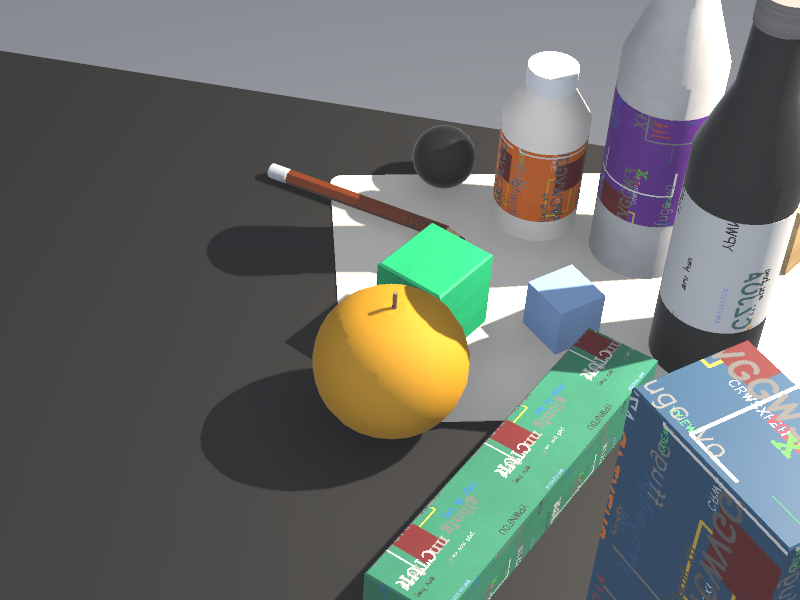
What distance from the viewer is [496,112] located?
8.092 ft

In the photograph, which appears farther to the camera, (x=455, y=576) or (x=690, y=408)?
(x=455, y=576)

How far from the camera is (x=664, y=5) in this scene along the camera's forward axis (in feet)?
2.580

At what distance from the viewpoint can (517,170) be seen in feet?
2.889

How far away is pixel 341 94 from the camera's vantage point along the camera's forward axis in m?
2.483

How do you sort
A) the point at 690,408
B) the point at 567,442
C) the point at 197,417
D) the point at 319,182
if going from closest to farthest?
the point at 690,408 → the point at 567,442 → the point at 197,417 → the point at 319,182

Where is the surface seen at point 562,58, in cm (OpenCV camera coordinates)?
(9.4, -14.0, 86.2)

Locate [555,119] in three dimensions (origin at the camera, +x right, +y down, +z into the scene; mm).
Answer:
(90, -104, 857)

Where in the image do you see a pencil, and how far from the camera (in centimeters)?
(353, 199), 91.9 centimeters

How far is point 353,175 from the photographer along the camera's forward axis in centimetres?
95.0

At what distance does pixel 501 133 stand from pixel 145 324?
0.237 m

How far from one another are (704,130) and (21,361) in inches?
15.15

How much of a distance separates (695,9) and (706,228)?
0.118 meters

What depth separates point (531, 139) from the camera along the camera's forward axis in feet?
2.827

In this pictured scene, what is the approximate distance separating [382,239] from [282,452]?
0.182 m

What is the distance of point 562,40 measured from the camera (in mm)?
2642

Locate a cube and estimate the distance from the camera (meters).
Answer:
(562, 308), 0.819 meters

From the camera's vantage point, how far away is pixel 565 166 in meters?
0.875

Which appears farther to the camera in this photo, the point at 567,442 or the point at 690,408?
the point at 567,442
